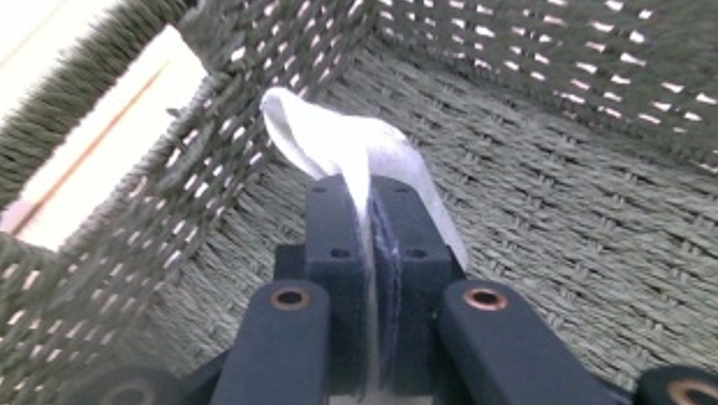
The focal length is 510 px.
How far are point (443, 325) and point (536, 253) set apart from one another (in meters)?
0.131

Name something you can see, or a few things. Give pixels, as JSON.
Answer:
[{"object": "pale cloth", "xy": [348, 146]}]

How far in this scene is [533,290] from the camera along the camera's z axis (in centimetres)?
19.0

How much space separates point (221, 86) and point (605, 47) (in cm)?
13.6

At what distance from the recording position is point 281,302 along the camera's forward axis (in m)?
0.072

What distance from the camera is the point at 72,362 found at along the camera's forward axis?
18.8cm

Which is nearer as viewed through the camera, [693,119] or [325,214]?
[325,214]

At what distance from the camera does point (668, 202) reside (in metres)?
0.193

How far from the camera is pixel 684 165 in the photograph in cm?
19.8

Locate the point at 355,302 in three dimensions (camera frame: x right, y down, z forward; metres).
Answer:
(-0.001, 0.016, 0.082)

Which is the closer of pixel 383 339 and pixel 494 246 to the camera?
pixel 383 339

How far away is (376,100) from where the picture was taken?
0.768 ft

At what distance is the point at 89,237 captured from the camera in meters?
0.161

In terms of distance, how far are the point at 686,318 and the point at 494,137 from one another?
92 mm

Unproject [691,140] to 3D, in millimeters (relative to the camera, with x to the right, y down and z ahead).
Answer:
(119, -23, 192)

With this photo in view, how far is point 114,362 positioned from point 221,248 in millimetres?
65

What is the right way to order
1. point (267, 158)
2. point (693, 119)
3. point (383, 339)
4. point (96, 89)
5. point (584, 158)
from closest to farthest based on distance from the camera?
1. point (383, 339)
2. point (96, 89)
3. point (693, 119)
4. point (584, 158)
5. point (267, 158)

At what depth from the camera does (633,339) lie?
0.584ft
